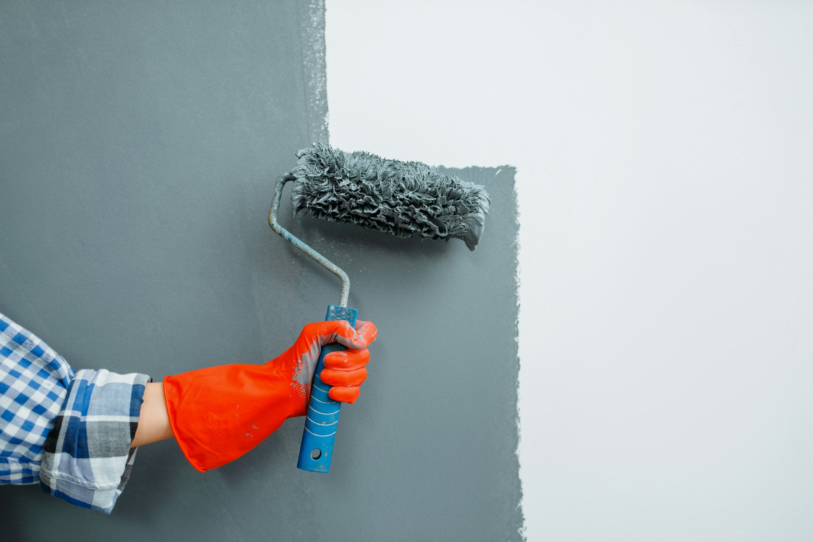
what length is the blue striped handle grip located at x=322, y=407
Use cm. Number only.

15.3

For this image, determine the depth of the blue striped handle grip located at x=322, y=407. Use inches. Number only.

19.8

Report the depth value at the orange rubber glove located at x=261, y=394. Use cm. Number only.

50.9

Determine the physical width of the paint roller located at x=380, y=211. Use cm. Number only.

19.9

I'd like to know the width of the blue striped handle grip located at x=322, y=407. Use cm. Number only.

2.7

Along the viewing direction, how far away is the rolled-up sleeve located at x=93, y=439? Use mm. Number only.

477

